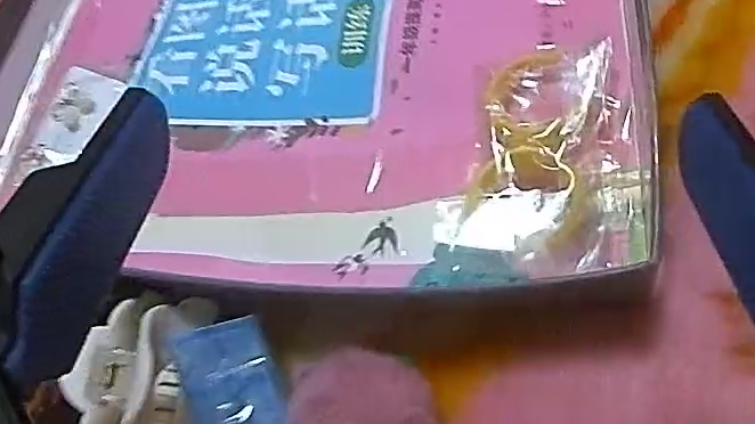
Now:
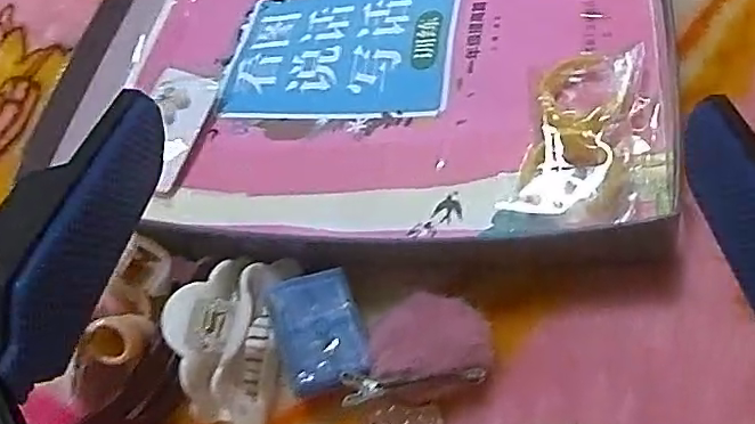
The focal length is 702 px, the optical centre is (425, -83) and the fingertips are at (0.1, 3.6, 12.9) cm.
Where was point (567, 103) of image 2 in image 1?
[520, 113]
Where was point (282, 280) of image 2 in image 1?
[189, 328]
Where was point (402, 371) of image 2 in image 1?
out of view
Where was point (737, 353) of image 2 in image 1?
[727, 412]
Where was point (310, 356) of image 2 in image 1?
[222, 420]
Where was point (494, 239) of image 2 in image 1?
[435, 281]
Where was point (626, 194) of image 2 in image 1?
[593, 226]
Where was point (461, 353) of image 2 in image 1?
out of view
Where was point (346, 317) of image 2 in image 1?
[261, 374]
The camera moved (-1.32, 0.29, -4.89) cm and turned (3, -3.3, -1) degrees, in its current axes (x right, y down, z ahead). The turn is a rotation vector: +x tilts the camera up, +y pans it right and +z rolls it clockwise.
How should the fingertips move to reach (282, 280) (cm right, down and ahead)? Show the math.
Match in image 1: (189, 328)
Lens distortion: too large to triangulate
Depth ≈ 22.4 cm
Right of the camera ≈ -5.1 cm
Down from the camera ≈ 13.1 cm
Offset = (right, down, depth) - fingertips = (-5.1, 13.1, 22.4) - (0.1, 3.6, 12.9) = (-5.2, 9.5, 9.5) cm
Would closing now pinch that exact spot? no
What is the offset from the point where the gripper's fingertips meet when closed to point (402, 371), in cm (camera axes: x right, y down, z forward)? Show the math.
Match in image 1: out of view, so can't triangulate
Depth ≈ 18.9 cm
Right of the camera ≈ -0.7 cm
Down from the camera ≈ 14.5 cm
Offset = (right, down, depth) - fingertips = (-0.7, 14.5, 18.9) - (0.1, 3.6, 12.9) = (-0.8, 10.9, 6.0) cm
Would closing now pinch that exact spot? no
